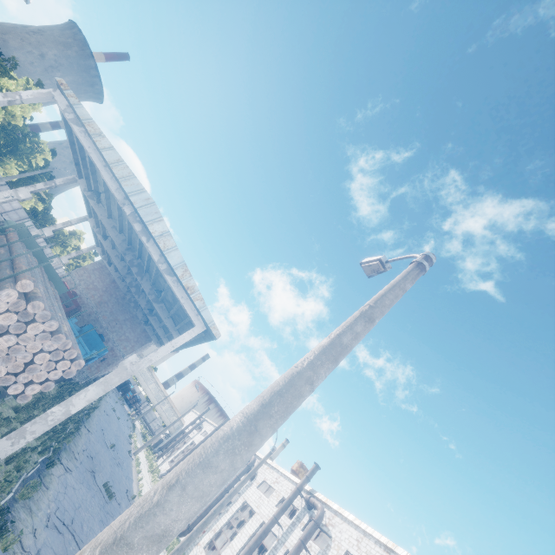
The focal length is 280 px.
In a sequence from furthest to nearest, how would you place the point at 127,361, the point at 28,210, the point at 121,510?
the point at 28,210, the point at 121,510, the point at 127,361

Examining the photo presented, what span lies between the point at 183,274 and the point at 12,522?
30.2 ft

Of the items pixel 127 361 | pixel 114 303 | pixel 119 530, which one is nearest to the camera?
pixel 119 530

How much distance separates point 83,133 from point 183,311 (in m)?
10.0

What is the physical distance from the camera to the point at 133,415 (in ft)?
196

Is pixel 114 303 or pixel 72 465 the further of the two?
pixel 114 303

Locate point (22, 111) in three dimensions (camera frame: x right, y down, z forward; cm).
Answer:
(-2706, -1760, 2941)

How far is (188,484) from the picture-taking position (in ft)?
7.17

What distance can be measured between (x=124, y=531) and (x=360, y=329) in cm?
283

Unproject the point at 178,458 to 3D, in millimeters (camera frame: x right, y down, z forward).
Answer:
(-18036, 32843, 50406)

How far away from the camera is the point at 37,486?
369 inches

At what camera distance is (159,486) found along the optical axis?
2197 millimetres

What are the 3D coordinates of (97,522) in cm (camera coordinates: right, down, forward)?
(-862, 1174, 1330)

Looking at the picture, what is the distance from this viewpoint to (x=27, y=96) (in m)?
12.5

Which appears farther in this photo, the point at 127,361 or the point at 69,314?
the point at 69,314

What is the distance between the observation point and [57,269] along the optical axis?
2375 inches

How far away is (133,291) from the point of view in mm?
24234

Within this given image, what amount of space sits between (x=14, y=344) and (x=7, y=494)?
533cm

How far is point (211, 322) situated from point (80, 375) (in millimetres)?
22566

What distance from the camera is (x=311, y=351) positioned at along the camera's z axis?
3193 mm

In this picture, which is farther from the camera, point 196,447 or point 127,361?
point 196,447

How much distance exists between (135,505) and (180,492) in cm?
35

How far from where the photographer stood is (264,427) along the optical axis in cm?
256
